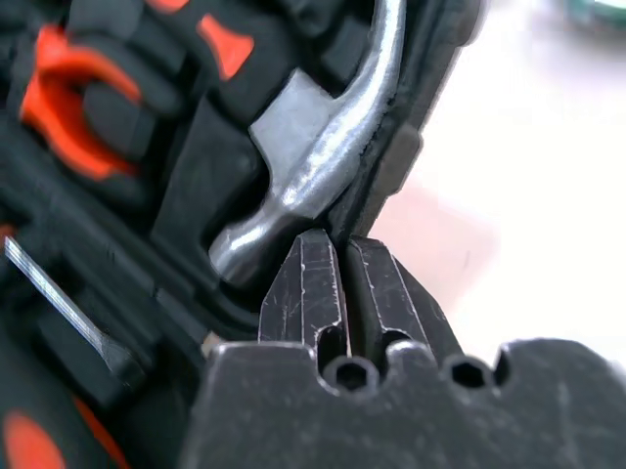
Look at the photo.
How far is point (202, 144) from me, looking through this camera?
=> around 5.2 in
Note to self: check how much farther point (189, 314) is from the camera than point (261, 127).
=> around 0.9 in
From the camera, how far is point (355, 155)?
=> around 4.1 in
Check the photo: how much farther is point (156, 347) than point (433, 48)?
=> around 1.7 in
